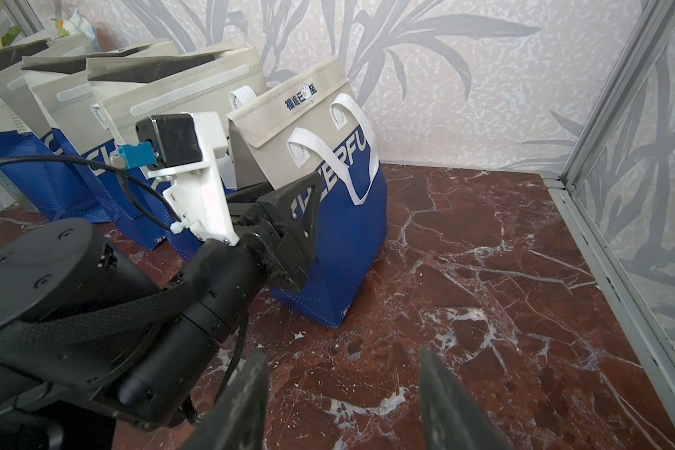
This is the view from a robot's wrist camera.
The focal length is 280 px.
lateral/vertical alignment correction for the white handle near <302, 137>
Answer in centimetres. 4.1 to the left, 1.6 up
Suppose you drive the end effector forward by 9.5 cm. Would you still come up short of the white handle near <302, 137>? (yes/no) yes
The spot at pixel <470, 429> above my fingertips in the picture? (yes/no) no
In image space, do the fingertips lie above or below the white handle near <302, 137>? below
